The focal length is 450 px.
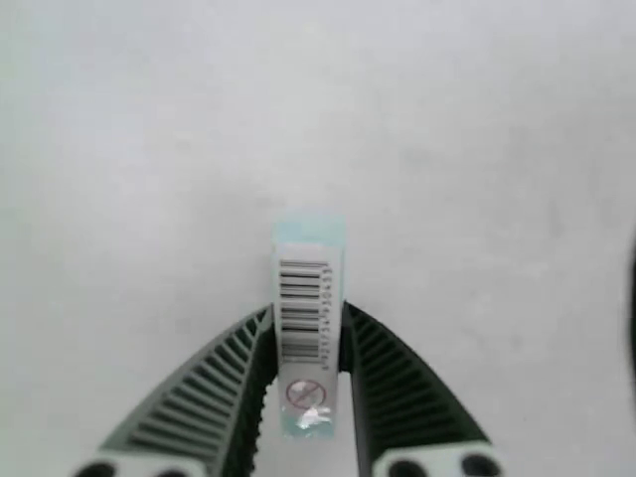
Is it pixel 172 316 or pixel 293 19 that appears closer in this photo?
pixel 293 19

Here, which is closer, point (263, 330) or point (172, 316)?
point (263, 330)

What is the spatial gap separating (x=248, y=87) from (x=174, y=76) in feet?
0.069

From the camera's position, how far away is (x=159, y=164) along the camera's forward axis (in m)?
0.137

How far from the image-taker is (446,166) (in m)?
0.135

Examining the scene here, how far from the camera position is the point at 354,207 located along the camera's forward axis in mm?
141

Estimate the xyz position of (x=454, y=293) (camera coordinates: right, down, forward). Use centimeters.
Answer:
(4.6, 1.8, 15.2)

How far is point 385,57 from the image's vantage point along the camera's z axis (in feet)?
0.403

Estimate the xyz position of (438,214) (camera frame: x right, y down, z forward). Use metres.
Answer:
(0.037, -0.008, 0.141)

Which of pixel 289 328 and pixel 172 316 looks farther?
pixel 172 316

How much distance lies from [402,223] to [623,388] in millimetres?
107

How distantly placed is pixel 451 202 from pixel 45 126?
0.407 ft

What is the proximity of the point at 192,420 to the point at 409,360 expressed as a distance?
5.0 cm

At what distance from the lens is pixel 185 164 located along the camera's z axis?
0.137 m

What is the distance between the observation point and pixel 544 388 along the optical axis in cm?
16.6

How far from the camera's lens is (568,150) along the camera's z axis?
0.132 meters

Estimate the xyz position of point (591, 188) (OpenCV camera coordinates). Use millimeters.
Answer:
(82, -16, 136)

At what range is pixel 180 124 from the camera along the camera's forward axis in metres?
0.132

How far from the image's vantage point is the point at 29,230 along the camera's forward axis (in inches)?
5.80

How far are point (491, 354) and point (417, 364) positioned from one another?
70 mm

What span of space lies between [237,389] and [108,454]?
0.027 metres
